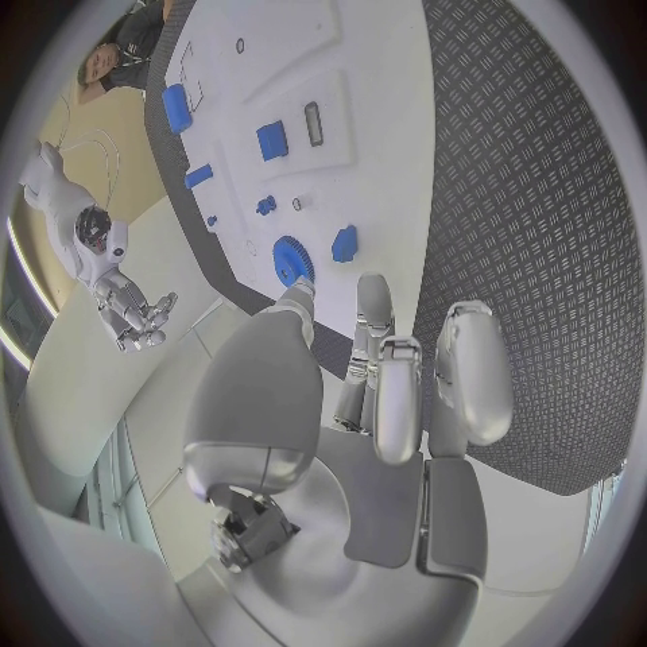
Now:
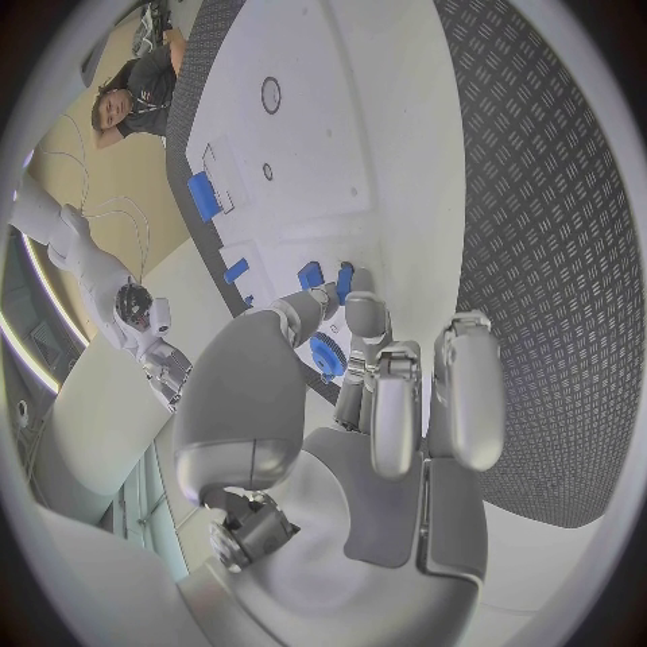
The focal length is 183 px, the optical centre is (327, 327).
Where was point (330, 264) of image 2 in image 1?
[294, 119]
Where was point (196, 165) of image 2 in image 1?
[173, 83]
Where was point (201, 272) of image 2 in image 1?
[174, 233]
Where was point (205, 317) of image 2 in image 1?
[177, 281]
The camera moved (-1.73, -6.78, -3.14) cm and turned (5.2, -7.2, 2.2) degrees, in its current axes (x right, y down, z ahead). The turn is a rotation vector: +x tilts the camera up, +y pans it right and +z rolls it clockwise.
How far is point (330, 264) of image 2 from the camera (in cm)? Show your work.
In image 1: (294, 119)
Lens distortion: too large to triangulate
Depth by eye ≈ 14.1 cm
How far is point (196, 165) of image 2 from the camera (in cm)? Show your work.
In image 1: (173, 83)
Lens distortion: too large to triangulate
Depth by eye ≈ 20.9 cm
